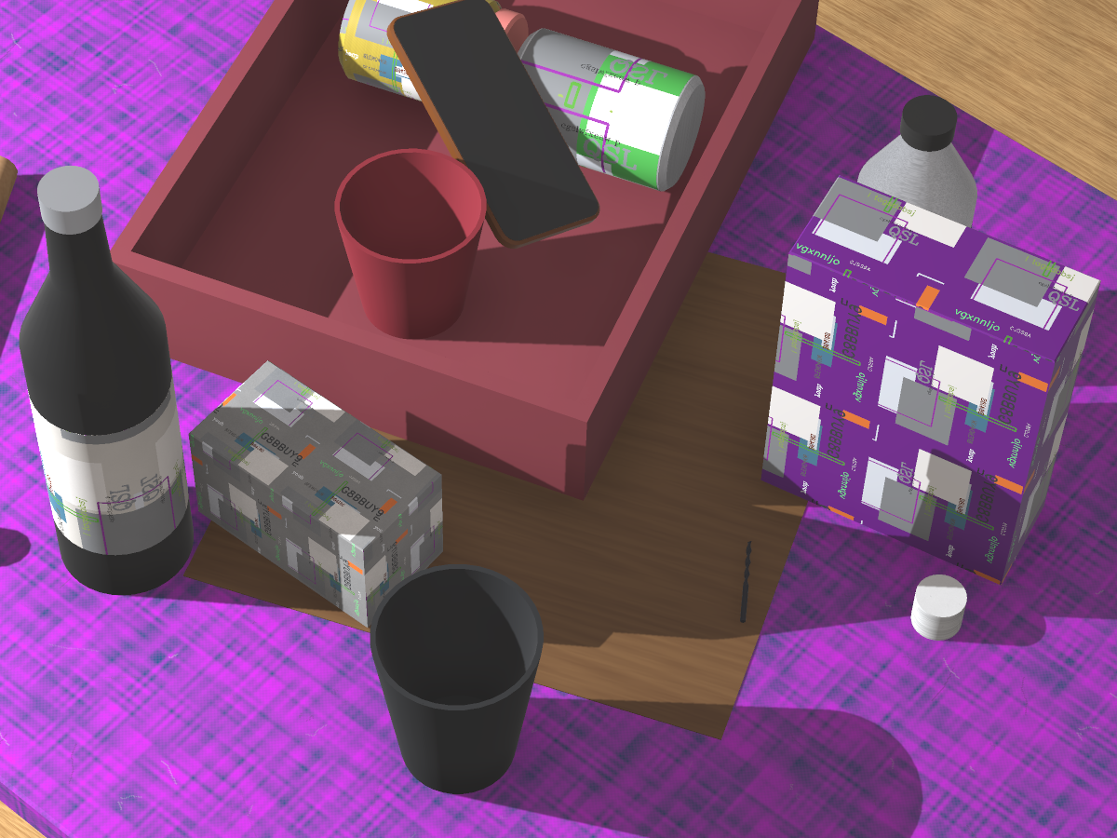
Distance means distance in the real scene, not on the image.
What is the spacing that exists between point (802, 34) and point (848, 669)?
1.494 ft

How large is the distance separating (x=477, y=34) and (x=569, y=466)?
11.32 inches

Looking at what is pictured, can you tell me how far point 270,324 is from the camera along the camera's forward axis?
5.681 feet

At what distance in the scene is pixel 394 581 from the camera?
168.3cm

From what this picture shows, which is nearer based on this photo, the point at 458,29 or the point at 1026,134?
the point at 458,29

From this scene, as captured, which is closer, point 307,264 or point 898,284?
point 898,284

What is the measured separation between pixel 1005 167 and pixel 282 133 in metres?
0.455

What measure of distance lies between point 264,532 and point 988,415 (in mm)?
406

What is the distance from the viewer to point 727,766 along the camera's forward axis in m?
1.639

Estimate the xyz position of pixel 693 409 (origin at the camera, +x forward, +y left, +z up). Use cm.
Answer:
(178.4, -8.0, 0.6)

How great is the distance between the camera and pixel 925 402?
1.625 meters

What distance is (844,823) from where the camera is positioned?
1.620 meters

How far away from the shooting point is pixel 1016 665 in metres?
1.682

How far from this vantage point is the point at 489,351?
1.803 m

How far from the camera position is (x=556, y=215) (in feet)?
5.922

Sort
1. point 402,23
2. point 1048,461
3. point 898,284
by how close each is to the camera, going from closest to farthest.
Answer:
1. point 898,284
2. point 1048,461
3. point 402,23

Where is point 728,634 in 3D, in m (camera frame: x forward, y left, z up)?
(1.690, -0.095, -0.120)
